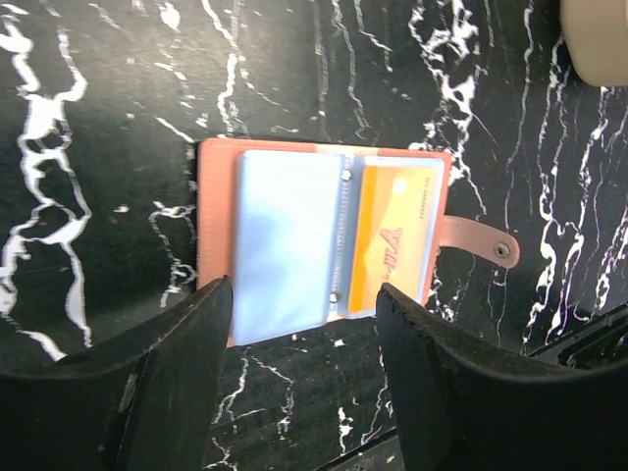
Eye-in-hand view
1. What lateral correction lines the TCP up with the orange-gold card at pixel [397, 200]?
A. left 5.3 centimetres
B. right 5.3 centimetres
B.
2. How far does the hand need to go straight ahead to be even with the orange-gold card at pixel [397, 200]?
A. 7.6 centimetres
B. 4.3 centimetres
A.
